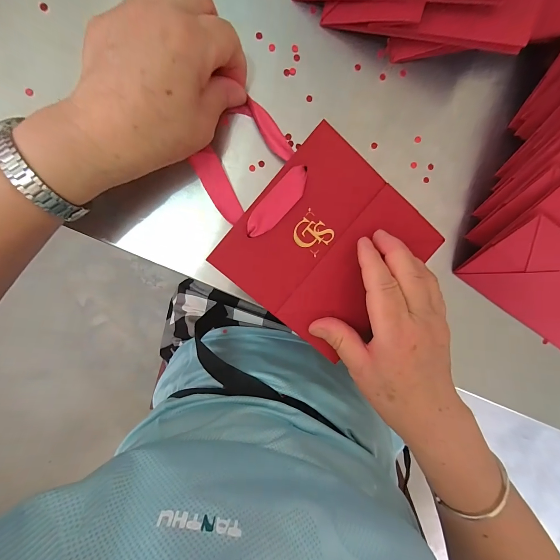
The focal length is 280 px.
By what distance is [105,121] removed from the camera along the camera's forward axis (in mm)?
148

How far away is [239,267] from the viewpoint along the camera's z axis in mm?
222

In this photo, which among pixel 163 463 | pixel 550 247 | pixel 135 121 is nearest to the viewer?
pixel 135 121

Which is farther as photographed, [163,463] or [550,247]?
[550,247]

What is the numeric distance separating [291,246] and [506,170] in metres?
0.184

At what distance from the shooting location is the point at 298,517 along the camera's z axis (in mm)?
167

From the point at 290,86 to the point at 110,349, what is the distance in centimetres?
116.0

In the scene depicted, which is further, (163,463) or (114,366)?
(114,366)

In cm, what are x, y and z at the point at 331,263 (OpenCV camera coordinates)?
(4.2, -1.4, 23.0)

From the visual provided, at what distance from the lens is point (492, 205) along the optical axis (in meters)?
0.225

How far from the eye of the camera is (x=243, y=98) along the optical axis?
0.208m

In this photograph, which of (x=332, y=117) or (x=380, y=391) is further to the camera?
(x=332, y=117)

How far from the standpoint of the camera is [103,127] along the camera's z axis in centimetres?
14.9

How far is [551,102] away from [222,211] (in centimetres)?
25.5

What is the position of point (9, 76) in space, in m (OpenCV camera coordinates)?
(-0.272, -0.205, 0.284)

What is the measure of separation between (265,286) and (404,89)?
192mm

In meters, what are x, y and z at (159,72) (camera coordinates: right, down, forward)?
(-0.063, -0.109, 0.149)

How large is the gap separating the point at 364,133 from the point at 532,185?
0.126 meters

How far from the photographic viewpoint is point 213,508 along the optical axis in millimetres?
157

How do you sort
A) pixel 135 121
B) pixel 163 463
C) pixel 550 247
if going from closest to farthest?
pixel 135 121 → pixel 163 463 → pixel 550 247

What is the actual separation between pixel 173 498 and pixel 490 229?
0.287 meters

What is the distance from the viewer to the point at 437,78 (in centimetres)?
22.4

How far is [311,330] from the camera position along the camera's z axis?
0.228m
